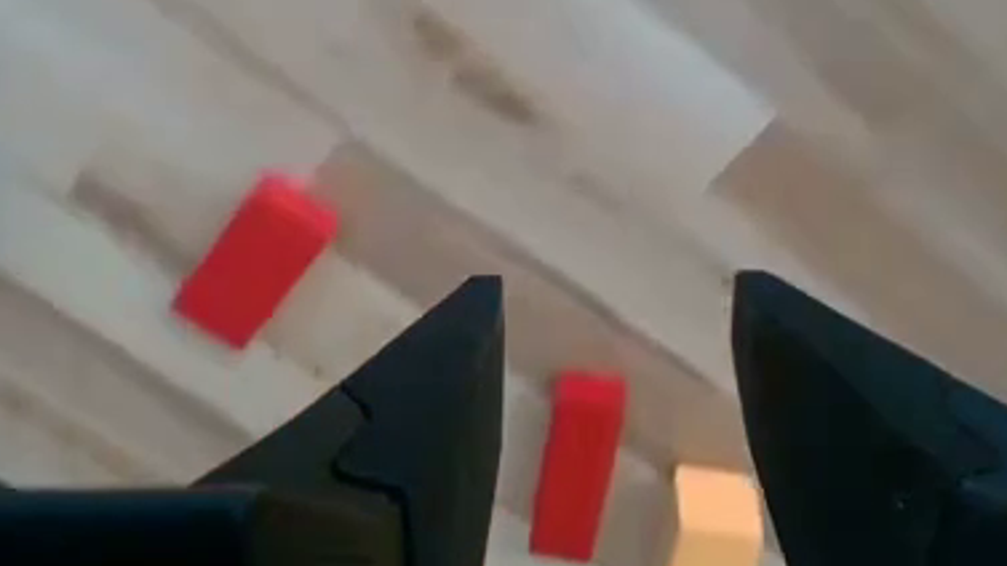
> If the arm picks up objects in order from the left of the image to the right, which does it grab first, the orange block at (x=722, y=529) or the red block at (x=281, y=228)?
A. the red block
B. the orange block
A
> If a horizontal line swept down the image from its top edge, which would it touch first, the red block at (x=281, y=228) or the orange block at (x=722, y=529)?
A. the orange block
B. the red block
B
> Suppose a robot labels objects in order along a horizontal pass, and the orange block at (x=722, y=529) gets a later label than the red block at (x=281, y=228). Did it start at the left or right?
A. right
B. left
B
